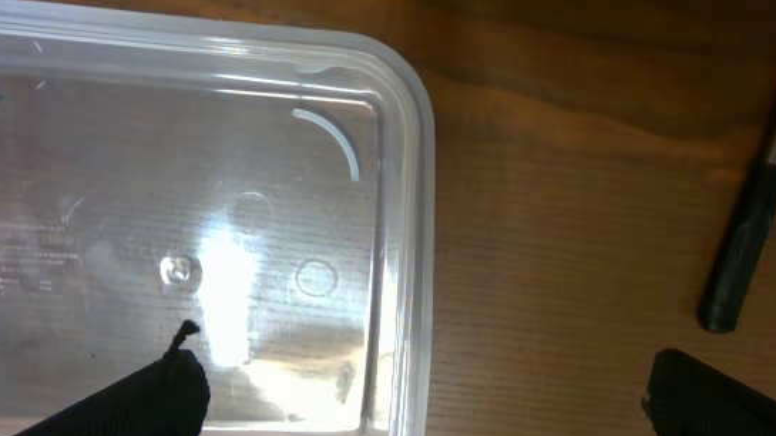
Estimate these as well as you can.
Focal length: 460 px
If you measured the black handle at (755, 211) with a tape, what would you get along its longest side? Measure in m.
0.081 metres
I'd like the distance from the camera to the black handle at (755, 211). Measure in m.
0.207 metres
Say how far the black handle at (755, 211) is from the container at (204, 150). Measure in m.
0.244 metres
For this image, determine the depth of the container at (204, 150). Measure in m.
0.193 metres
